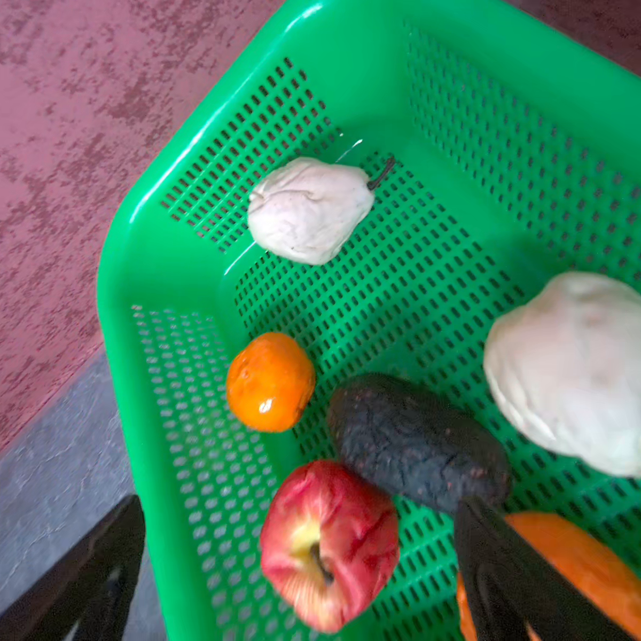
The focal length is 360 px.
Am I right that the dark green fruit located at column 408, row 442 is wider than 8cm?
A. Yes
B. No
B.

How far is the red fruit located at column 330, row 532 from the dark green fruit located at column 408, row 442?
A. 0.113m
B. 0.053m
B.

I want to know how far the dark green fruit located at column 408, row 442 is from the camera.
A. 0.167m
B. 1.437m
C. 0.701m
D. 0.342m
A.

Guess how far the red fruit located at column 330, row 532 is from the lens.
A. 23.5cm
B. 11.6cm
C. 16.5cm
C.

